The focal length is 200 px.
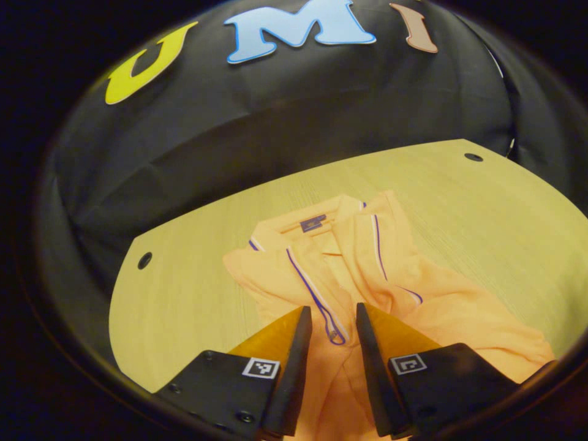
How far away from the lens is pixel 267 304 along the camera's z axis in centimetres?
20.1

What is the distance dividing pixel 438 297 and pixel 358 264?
9.8 cm

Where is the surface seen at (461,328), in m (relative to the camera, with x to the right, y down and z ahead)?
(0.147, 0.116, 0.102)

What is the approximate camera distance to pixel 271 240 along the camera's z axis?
0.299m

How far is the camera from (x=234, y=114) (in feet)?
1.268

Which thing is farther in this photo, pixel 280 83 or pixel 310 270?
pixel 280 83

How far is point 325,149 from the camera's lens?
1.543 feet

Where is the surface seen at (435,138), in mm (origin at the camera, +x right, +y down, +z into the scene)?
(444, -313, 461)

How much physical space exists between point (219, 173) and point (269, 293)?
385 mm

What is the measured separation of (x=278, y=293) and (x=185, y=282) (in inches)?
7.82

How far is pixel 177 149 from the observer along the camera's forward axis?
1.343ft

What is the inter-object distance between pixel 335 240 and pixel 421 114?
0.527m

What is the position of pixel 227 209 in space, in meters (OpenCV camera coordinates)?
(-0.159, -0.029, 0.447)

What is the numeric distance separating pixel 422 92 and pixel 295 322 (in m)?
0.675

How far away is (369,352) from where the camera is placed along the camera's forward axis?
0.074m

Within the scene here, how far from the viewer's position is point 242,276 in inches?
9.18

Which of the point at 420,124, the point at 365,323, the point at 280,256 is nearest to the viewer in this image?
the point at 365,323

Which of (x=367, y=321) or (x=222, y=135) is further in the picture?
(x=222, y=135)

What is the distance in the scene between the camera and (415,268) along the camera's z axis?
0.564 ft

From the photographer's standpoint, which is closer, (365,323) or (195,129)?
(365,323)

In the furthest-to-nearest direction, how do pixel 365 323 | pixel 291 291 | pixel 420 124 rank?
pixel 420 124
pixel 291 291
pixel 365 323

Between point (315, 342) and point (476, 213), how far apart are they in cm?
31.7

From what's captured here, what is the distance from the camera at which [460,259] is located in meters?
0.172
